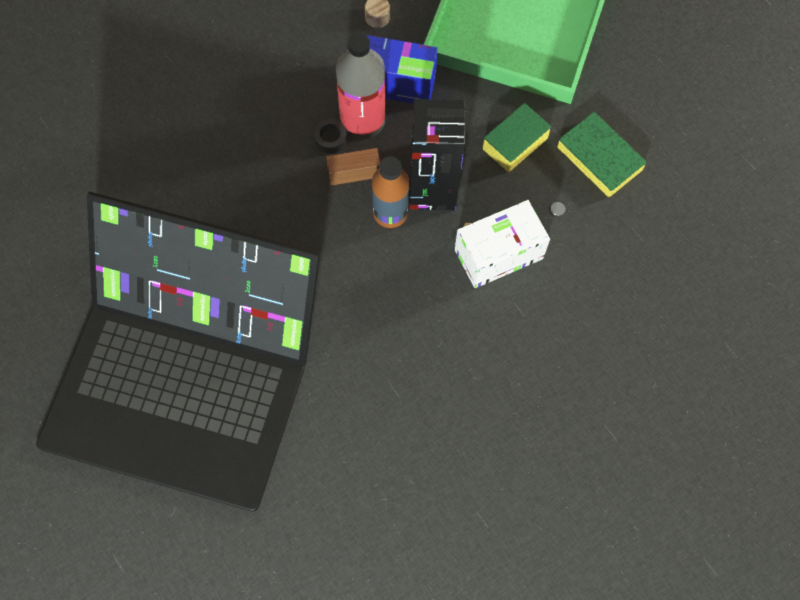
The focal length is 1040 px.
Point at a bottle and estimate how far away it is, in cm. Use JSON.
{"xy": [361, 88], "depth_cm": 146.6}
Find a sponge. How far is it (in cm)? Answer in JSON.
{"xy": [516, 137], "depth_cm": 156.2}
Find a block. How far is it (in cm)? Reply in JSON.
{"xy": [352, 166], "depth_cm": 154.1}
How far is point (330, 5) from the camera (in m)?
1.686
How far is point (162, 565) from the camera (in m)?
1.373
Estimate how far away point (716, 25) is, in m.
1.680
